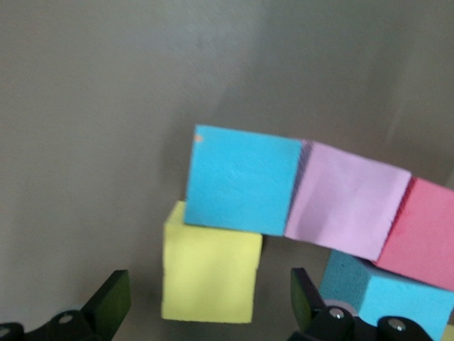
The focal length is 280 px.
- Up or down relative to the camera picture to get the arm pointing at the pink block at column 349, row 193?
- Up, in the camera frame.
- Up or down relative to the camera picture to get the arm pointing at the light blue cube at column 243, row 170?
- Up, in the camera frame.
- side-to-side offset of the pink block at column 349, row 193 from fingertips
- 8.1 cm right to line up with the pink block at column 349, row 193.
- Say whether the arm needs to shift left or right to align with the light blue cube at column 243, row 170.
- Should be right.
- tool tip to the yellow block at column 210, row 263, in tool frame
- Move the gripper 0.0 cm left, 0.5 cm up and 0.1 cm forward.
